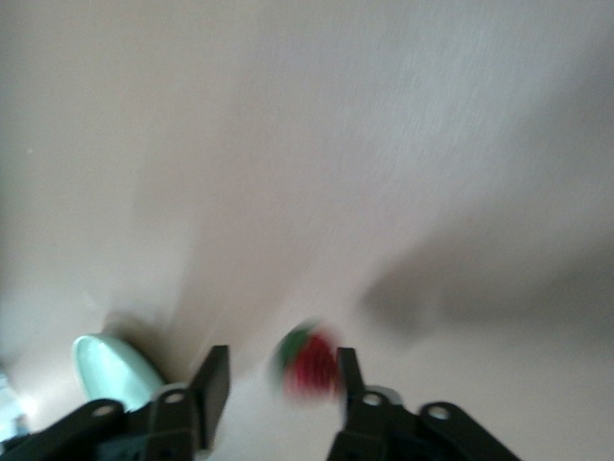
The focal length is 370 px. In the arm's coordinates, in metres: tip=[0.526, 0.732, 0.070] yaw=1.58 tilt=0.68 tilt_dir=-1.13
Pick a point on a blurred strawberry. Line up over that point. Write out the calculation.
Blurred strawberry: at (310, 362)
Going straight down, the gripper lands at: (287, 365)
Offset right in the image ≈ 0.011 m
Offset up in the image ≈ 0.005 m
Image right, in the arm's axes = (cos(yaw), sin(yaw)) = (cos(1.58), sin(1.58)) = (-0.009, 1.000)
Image up, in the arm's axes = (-sin(yaw), cos(yaw)) = (-1.000, -0.009)
Move = offset right * image right + offset up * image up = 0.011 * (-0.009, 1.000) + 0.005 * (-1.000, -0.009) = (-0.005, 0.011) m
Goal = tip + move = (0.526, 0.732) + (-0.005, 0.011) = (0.521, 0.743) m
Distance to move = sqrt((-0.005)^2 + 0.011^2) = 0.012 m
Lined up already (within 0.02 m)? 0.012 < 0.02, so yes
